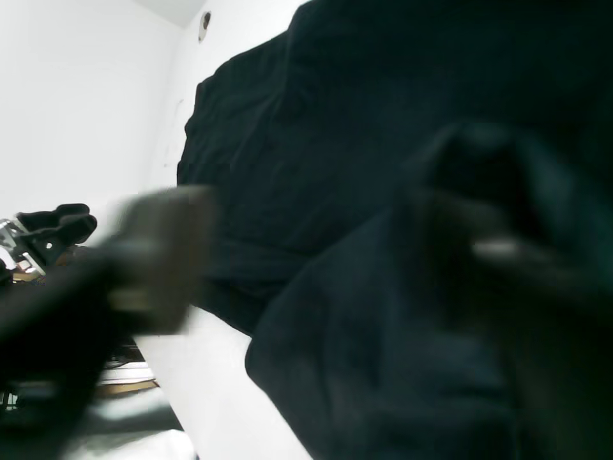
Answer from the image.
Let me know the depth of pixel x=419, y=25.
It's 24.3 cm away.
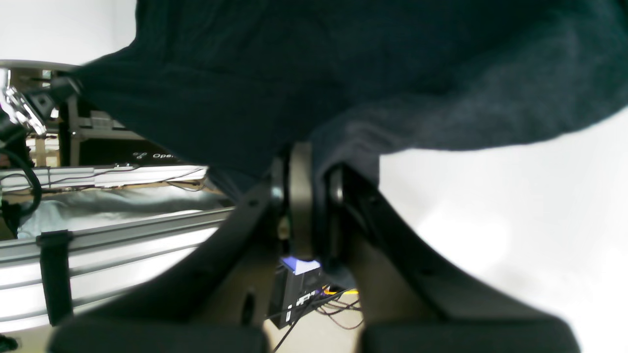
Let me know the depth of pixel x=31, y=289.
It's 22.2 cm away.
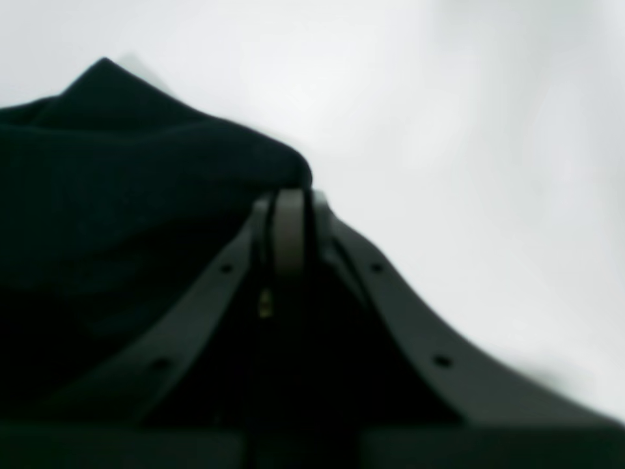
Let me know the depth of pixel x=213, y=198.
It's 12.4 cm away.
